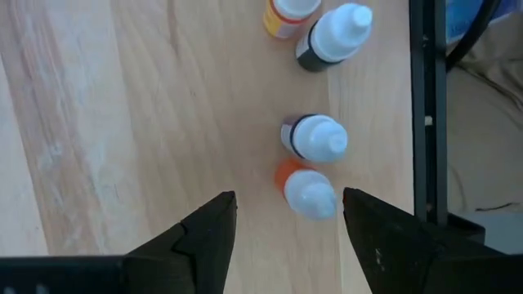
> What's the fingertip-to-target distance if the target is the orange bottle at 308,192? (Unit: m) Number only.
0.019
